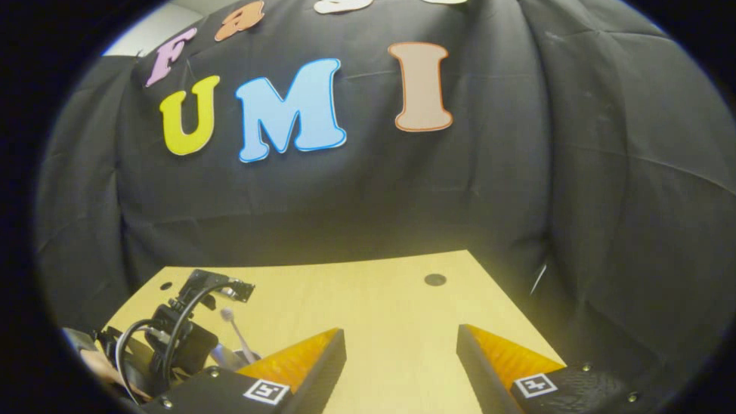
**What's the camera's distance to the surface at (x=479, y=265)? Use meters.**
Approximately 0.583 meters.

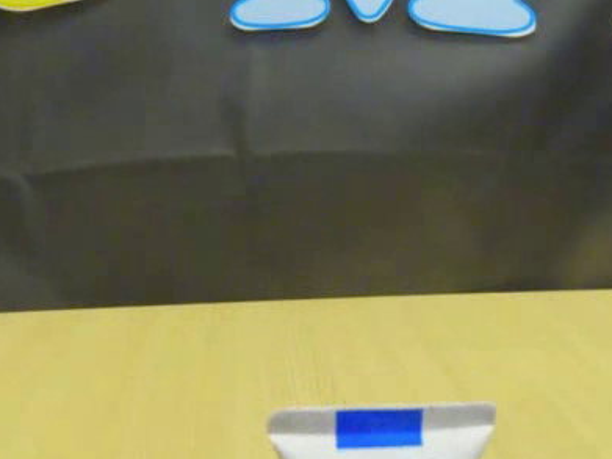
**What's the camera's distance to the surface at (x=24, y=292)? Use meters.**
Approximately 0.610 meters.

